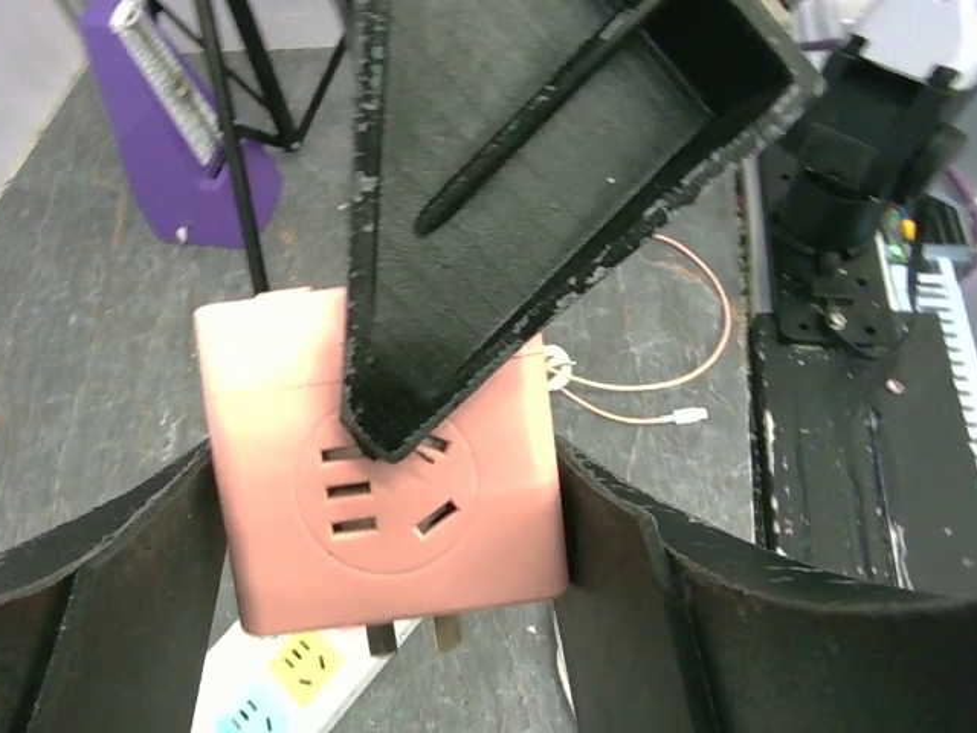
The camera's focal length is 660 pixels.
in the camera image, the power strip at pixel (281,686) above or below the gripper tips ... below
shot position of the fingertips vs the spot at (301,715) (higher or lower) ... higher
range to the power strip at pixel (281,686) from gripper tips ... 0.276 m
